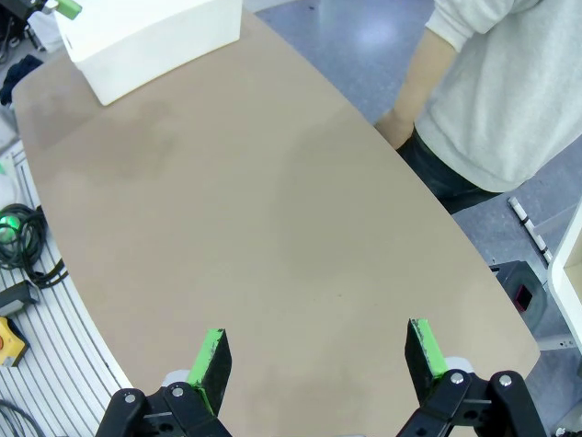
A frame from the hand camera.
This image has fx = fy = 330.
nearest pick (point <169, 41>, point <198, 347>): Point <198, 347>.
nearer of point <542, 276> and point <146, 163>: Point <146, 163>.
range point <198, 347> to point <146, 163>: 0.32m.
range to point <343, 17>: 2.16m.
